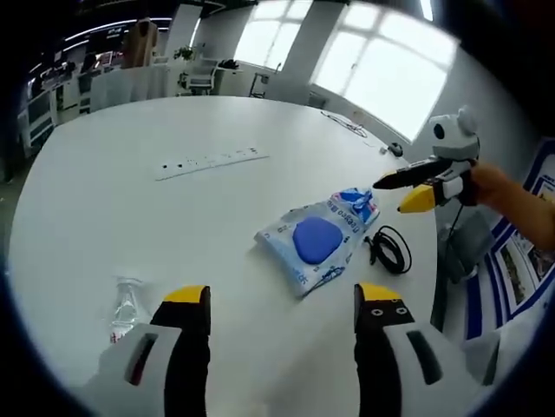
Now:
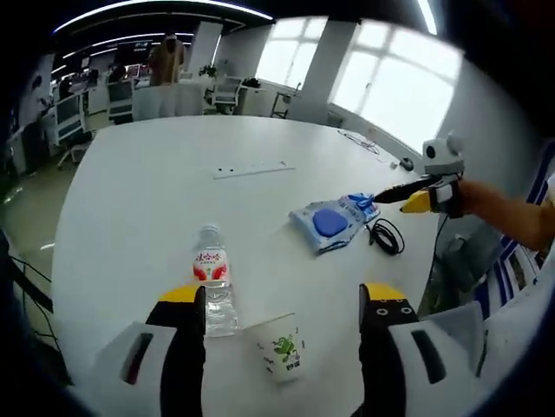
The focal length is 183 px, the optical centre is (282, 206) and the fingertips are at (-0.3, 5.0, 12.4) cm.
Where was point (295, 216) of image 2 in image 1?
[264, 240]
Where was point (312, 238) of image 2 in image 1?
[292, 272]
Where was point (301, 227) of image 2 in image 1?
[274, 256]
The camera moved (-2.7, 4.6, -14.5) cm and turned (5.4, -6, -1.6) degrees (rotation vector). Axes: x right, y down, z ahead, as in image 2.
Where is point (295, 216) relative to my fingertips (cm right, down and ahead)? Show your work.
Same point in image 1: (264, 240)
Lens distortion: small
Corrected for the turn = (264, 240) rotated by (-5.4, 6, 1.6) degrees = (282, 258)
Shift in y = 258 - 216 = 42 px
Pixels from centre = 258 - 206 = 52 px
Depth = (focal length · move down - pixels from centre · move ahead) / shift = (183 · 4.6 - 52 · (-14.5)) / 42 = (841.8 - (-754)) / 42 = 1595.8 / 42 = 38.0 cm
Right of the camera = (x - centre x) · depth / focal length = (295 - 282) · 38.0 / 183 = 2.7 cm
Down from the camera = (y - centre y) · depth / focal length = (216 - 206) · 38.0 / 183 = 2.1 cm
Offset = (right, down, depth) - fingertips = (2.7, 2.1, 38.0) - (-0.3, 5.0, 12.4) = (3.0, -2.9, 25.6) cm
Would the fingertips close on that exact spot? no
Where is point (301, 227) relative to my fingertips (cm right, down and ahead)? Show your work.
Same point in image 1: (274, 256)
Lens distortion: small
Corrected for the turn = (274, 256) rotated by (-5.4, 6, 1.6) degrees = (292, 275)
Shift in y = 275 - 227 = 48 px
Pixels from centre = 275 - 206 = 69 px
Depth = (focal length · move down - pixels from centre · move ahead) / shift = (183 · 4.6 - 69 · (-14.5)) / 48 = (841.8 - (-1000.5)) / 48 = 1842.3 / 48 = 38.4 cm
Right of the camera = (x - centre x) · depth / focal length = (301 - 282) · 38.4 / 183 = 4.0 cm
Down from the camera = (y - centre y) · depth / focal length = (227 - 206) · 38.4 / 183 = 4.4 cm
Offset = (right, down, depth) - fingertips = (4.0, 4.4, 38.4) - (-0.3, 5.0, 12.4) = (4.3, -0.6, 26.0) cm
Would the fingertips close on that exact spot? no
